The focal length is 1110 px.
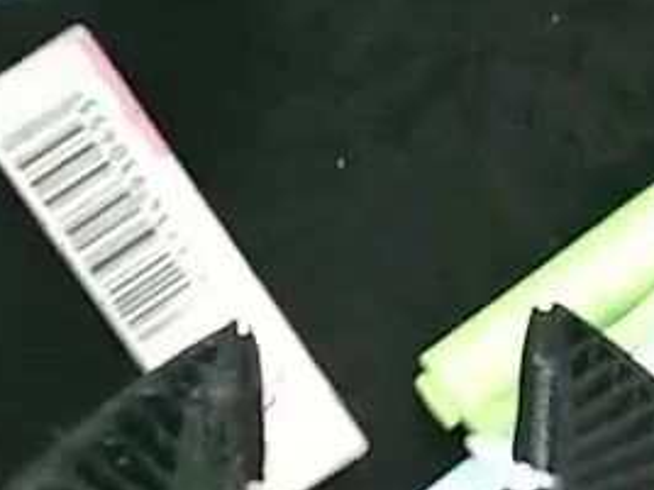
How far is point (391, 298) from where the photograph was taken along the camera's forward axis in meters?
0.146

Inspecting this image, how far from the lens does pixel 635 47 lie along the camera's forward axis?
14.8 centimetres

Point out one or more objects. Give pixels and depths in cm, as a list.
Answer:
- barcode tag [142,254]: 14.3 cm

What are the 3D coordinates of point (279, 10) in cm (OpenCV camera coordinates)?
(-0.6, -3.0, 14.3)

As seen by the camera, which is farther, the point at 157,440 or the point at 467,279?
the point at 467,279

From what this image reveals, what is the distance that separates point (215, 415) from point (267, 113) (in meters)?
0.044

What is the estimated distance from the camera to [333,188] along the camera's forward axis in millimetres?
145

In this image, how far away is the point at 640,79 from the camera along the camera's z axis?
0.485 feet

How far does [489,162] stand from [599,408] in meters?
0.044

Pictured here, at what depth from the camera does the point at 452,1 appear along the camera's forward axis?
145 mm

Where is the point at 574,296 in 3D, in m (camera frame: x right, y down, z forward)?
(0.031, 0.006, 0.138)

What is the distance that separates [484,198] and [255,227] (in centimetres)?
3.1

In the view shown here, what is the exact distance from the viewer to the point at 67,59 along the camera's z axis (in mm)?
140

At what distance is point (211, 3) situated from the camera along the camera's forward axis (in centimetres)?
14.2

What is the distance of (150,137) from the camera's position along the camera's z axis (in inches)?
5.55

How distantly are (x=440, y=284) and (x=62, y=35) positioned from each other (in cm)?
5.8
